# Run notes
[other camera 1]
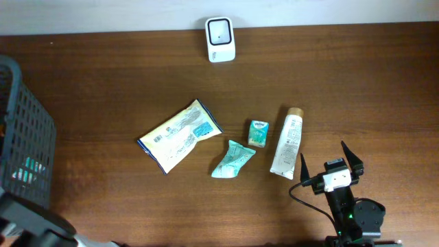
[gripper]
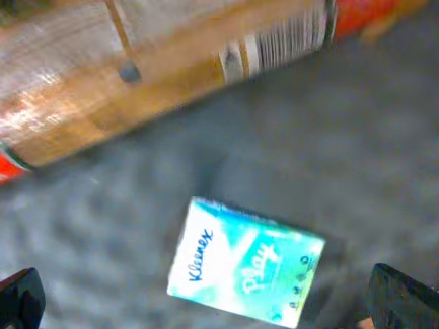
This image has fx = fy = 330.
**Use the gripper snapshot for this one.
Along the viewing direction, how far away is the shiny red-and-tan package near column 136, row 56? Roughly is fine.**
about 6 inches

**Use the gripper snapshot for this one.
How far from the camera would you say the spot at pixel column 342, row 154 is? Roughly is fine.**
about 8 inches

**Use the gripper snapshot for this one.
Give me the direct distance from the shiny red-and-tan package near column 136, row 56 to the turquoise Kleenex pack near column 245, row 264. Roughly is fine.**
about 5 inches

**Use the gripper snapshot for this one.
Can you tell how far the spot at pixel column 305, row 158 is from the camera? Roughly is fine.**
about 8 inches

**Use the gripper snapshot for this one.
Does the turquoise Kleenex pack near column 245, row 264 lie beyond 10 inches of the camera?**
no

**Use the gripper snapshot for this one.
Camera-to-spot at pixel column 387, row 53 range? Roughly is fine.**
about 8 inches

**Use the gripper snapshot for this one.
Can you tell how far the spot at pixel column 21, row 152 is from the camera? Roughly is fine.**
about 7 inches

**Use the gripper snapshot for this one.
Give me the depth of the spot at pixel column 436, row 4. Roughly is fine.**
about 8 inches

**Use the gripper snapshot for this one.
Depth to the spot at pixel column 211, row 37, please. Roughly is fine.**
about 6 inches

